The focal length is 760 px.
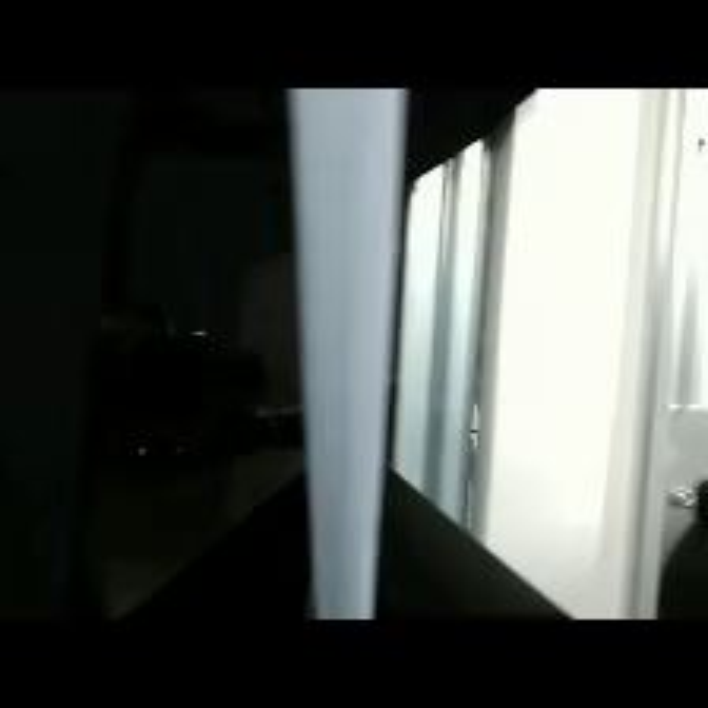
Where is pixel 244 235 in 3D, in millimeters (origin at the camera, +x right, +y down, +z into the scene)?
(-34, -52, 299)

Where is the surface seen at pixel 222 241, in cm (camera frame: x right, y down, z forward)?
(-4.2, -4.9, 29.7)

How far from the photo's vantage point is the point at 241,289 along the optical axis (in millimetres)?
301

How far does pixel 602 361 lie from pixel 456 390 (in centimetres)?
7.2

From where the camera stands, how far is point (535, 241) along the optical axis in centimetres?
33.4

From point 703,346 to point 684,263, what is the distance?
4.0cm

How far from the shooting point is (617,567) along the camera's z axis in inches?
14.25

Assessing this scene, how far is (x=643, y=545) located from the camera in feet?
1.19

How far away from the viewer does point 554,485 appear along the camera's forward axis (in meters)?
0.35

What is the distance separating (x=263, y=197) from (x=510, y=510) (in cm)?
17.6

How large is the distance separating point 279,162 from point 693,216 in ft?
0.64

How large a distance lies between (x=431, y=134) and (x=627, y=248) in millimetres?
106

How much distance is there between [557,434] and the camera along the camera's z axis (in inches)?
13.65

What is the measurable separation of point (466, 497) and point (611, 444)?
0.08 meters

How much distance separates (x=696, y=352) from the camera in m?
0.36

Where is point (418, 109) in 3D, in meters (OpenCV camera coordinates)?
(0.036, -0.106, 0.311)

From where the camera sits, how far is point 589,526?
355mm

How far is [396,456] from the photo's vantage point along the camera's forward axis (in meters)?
0.33
